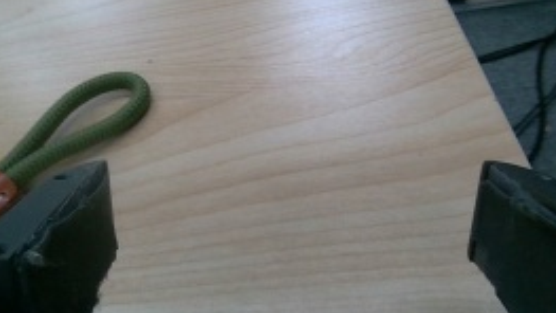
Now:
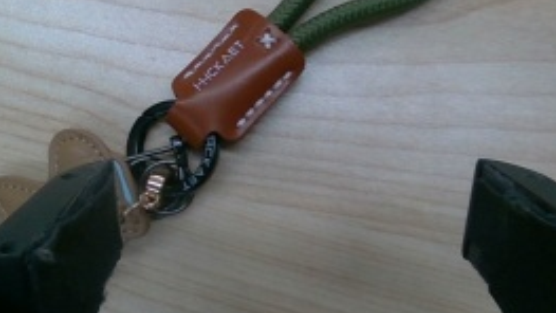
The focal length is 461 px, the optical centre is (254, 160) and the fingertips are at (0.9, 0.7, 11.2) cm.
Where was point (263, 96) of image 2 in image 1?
out of view
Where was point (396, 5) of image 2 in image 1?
[94, 135]
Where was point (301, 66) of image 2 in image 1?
[13, 190]
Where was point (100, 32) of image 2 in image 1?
out of view
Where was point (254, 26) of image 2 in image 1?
out of view
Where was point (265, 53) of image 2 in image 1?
out of view
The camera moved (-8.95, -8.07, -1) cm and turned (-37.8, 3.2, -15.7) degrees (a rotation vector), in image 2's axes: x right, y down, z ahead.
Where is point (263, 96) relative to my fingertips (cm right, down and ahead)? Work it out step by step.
In image 1: out of view, so can't triangulate
Depth by eye ~ 12.6 cm
Right of the camera = (x - centre x) * depth / focal length = (263 - 254) * 12.6 / 461 = 0.2 cm
Down from the camera = (y - centre y) * depth / focal length = (96 - 160) * 12.6 / 461 = -1.7 cm
From the fingertips = (right, down, depth) - fingertips = (0.2, -1.7, 12.6) - (0.9, 0.7, 11.2) = (-0.7, -2.4, 1.4) cm
If I closed now, would that point be between the fingertips? no
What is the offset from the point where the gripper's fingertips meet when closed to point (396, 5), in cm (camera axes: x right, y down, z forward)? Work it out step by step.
In image 1: (94, 135)
Lens distortion: small
With the camera's turn undone = (94, 135) rotated by (37.8, -3.2, 15.7) degrees = (69, -317)
Disparity in x = 69 - 396 = -327 px
Pixels from centre = 69 - 254 = -185 px
Depth = (focal length * move right - pixels from centre * move ahead) / disparity = (461 * (-8.95) - (-185) * (-1)) / (-327) = (-4125.95 - 185) / (-327) = -4310.95 / (-327) = 13.2 cm
Right of the camera = (x - centre x) * depth / focal length = (396 - 254) * 13.2 / 461 = 4.1 cm
Down from the camera = (y - centre y) * depth / focal length = (5 - 160) * 13.2 / 461 = -4.4 cm
From the fingertips = (right, down, depth) - fingertips = (4.1, -4.4, 13.2) - (0.9, 0.7, 11.2) = (3.2, -5.1, 2.0) cm
If I closed now, would that point be between the fingertips? no
